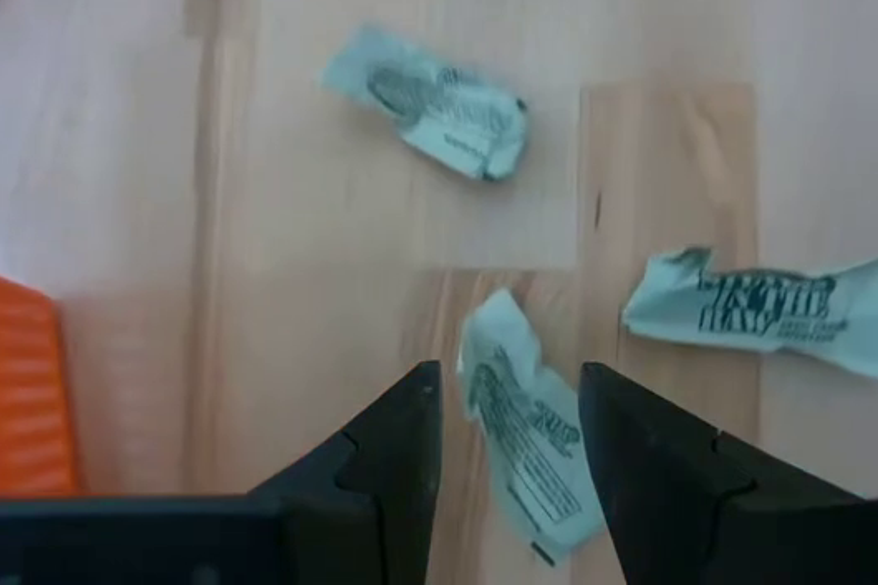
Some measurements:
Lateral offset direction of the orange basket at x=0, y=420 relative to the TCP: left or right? left
